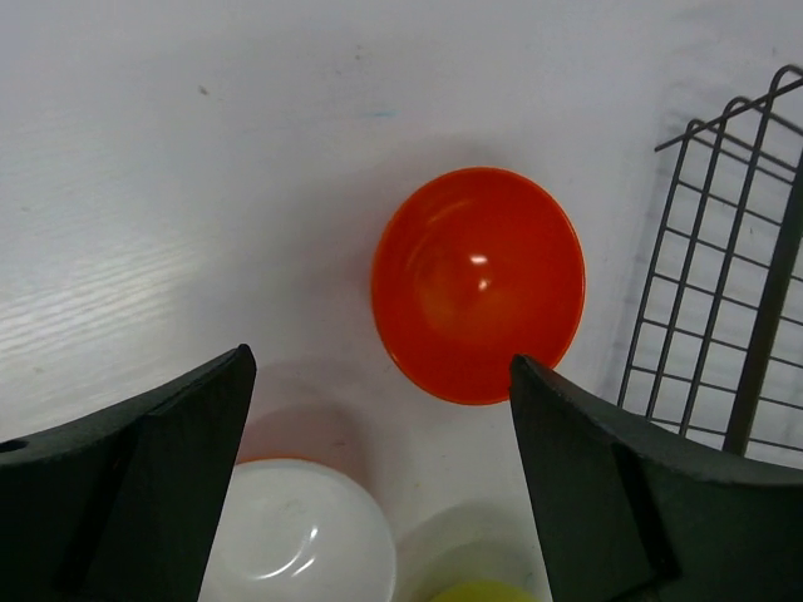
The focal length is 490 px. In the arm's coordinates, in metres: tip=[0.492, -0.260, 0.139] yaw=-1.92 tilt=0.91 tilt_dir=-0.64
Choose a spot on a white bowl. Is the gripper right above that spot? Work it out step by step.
White bowl: pixel (303, 536)
Where the gripper would land: (313, 331)
Error right in the picture: about -0.005 m
Error up in the picture: about -0.112 m
Picture right, in the arm's axes = (cos(yaw), sin(yaw)) = (cos(-1.92), sin(-1.92)) = (-0.342, -0.940)
Picture up, in the arm's axes = (-sin(yaw), cos(yaw)) = (0.940, -0.342)
Move = error right * picture right + error up * picture up = -0.005 * (-0.342, -0.940) + (-0.112) * (0.940, -0.342) = (-0.104, 0.043) m
New position = tip + move = (0.492, -0.260) + (-0.104, 0.043) = (0.388, -0.217) m
Length of the move = sqrt((-0.104)^2 + 0.043^2) = 0.113 m
Lined up (within 0.02 m)? 0.113 >= 0.02, so no
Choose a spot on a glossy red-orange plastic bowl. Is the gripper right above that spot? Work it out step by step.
Glossy red-orange plastic bowl: pixel (478, 279)
Where the gripper would land: (313, 331)
Error right in the picture: about 0.088 m
Error up in the picture: about 0.029 m
Picture right, in the arm's axes = (cos(yaw), sin(yaw)) = (cos(-1.92), sin(-1.92)) = (-0.342, -0.940)
Picture up, in the arm's axes = (-sin(yaw), cos(yaw)) = (0.940, -0.342)
Move = error right * picture right + error up * picture up = 0.088 * (-0.342, -0.940) + 0.029 * (0.940, -0.342) = (-0.003, -0.093) m
New position = tip + move = (0.492, -0.260) + (-0.003, -0.093) = (0.489, -0.353) m
Length of the move = sqrt((-0.003)^2 + (-0.093)^2) = 0.093 m
Lined up (within 0.02 m)? 0.093 >= 0.02, so no
